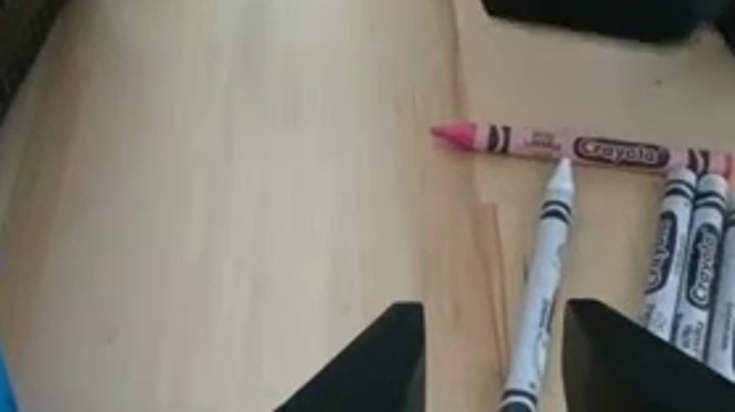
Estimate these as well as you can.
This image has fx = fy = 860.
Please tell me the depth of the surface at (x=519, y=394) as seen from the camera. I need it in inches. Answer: 8.3 inches
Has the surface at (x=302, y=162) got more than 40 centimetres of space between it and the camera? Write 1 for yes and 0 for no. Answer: 0
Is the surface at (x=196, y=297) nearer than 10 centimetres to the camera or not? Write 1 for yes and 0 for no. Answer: 0
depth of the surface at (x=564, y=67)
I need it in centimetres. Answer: 28.8 centimetres
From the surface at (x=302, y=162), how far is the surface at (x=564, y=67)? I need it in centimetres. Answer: 9.6 centimetres
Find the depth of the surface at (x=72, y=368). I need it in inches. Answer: 8.8 inches
